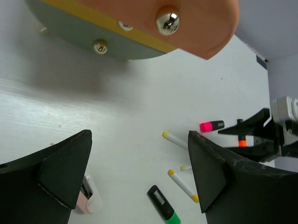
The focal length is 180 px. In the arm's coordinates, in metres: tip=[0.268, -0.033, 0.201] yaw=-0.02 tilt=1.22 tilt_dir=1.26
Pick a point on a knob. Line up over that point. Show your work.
Knob: at (100, 47)
Where the gripper would land: (71, 145)
Gap right in the image ≈ 0.010 m
Gap up in the image ≈ 0.148 m
Image right, in the arm's axes = (cos(yaw), sin(yaw)) = (cos(-0.02), sin(-0.02)) = (1.000, -0.020)
Image up, in the arm's axes = (-sin(yaw), cos(yaw)) = (0.020, 1.000)
Move = gap right × image right + gap up × image up = 0.010 × (1.000, -0.020) + 0.148 × (0.020, 1.000) = (0.013, 0.148) m
Target = tip + move = (0.268, -0.033) + (0.013, 0.148) = (0.281, 0.115) m
Length of the move = √(0.013² + 0.148²) = 0.149 m
Lined up before the move (within 0.02 m)? 0.149 ≥ 0.02, so no
